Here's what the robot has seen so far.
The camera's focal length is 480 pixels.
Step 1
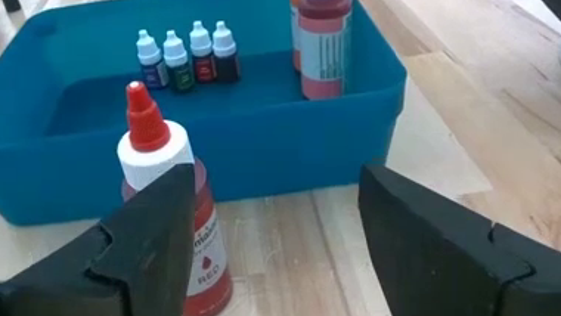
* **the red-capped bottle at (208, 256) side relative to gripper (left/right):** Left.
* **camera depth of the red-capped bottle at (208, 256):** 20.6 centimeters.
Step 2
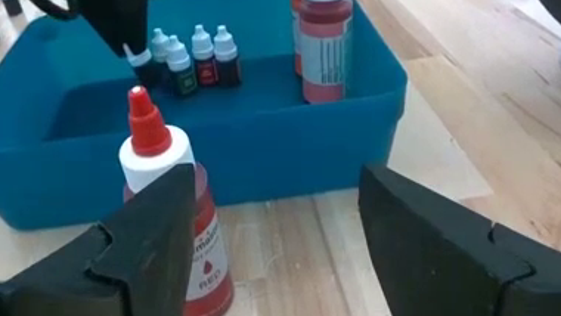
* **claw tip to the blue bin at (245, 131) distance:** 13.4 centimeters.
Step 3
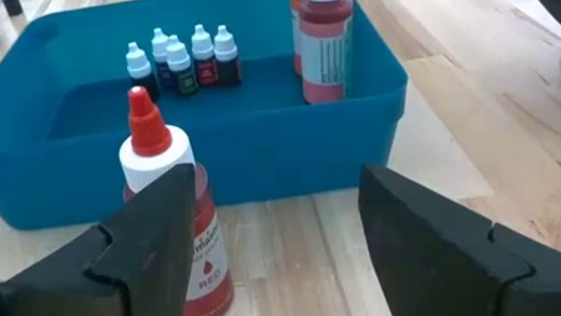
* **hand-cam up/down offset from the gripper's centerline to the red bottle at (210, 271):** Down by 8.7 centimeters.
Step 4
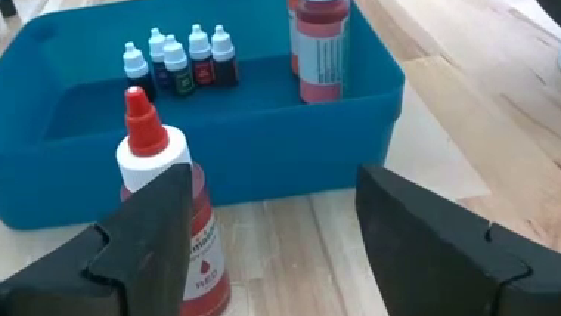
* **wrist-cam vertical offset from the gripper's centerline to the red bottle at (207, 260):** Down by 8.2 centimeters.
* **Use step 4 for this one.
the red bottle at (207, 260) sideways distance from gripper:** Left by 2.0 centimeters.
